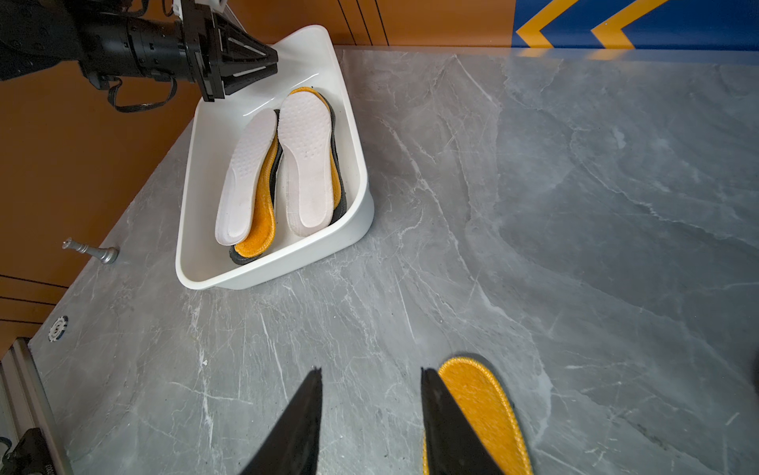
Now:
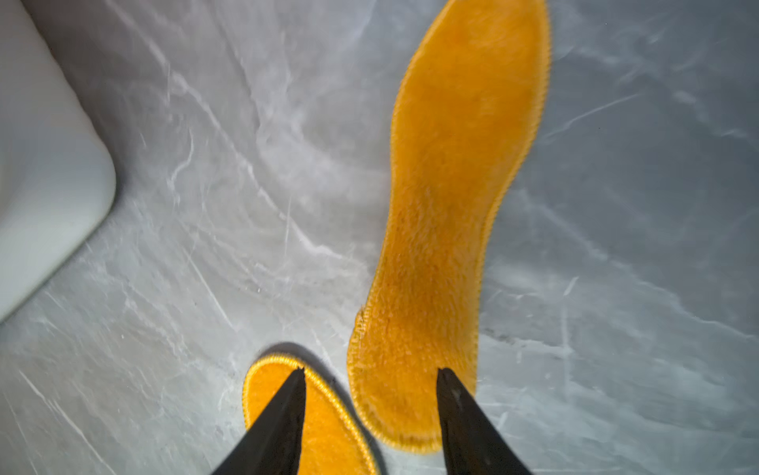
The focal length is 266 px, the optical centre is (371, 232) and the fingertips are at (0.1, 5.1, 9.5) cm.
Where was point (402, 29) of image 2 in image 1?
[586, 191]
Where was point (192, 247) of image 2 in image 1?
[401, 276]
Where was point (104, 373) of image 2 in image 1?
[313, 336]
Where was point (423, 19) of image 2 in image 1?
[603, 189]
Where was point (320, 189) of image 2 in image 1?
[504, 269]
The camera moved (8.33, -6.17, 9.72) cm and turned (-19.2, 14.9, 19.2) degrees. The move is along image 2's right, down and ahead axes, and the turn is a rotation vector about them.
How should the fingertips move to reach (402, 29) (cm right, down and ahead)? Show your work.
In image 1: (586, 191)
Lens distortion: small
Without the rotation = (586, 191) rotated by (19.2, -14.9, -19.2) degrees = (474, 46)
Parallax in x = 474 - 402 = 72 px
Pixels from centre = 474 - 371 = 103 px
Depth = (focal length · move right - pixels from centre · move ahead) / parallax = (266 · 8.33 - 103 · 9.72) / 72 = (2215.78 - 1001.16) / 72 = 1214.62 / 72 = 16.9 cm
Right of the camera ≈ 2.0 cm
Down from the camera ≈ -12.0 cm
Offset = (right, down, depth) - fingertips = (2.0, -12.0, 16.9) - (0.1, 5.1, 9.5) = (1.9, -17.1, 7.4) cm
Would the fingertips close on that exact spot? no
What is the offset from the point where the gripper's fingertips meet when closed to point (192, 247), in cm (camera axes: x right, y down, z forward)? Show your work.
In image 1: (401, 276)
Lens distortion: small
Without the rotation = (401, 276) rotated by (19.2, -14.9, -19.2) degrees = (330, 186)
Parallax in x = 330 - 192 = 138 px
Pixels from centre = 330 - 371 = -41 px
Depth = (focal length · move right - pixels from centre · move ahead) / parallax = (266 · 8.33 - (-41) · 9.72) / 138 = (2215.78 - (-398.52)) / 138 = 2614.3 / 138 = 18.9 cm
Right of the camera = (x - centre x) · depth / focal length = (192 - 371) · 18.9 / 266 = -12.7 cm
Down from the camera = (y - centre y) · depth / focal length = (247 - 232) · 18.9 / 266 = 1.1 cm
Offset = (right, down, depth) - fingertips = (-12.7, 1.1, 18.9) - (0.1, 5.1, 9.5) = (-12.8, -4.0, 9.4) cm
Would the fingertips close on that exact spot? no
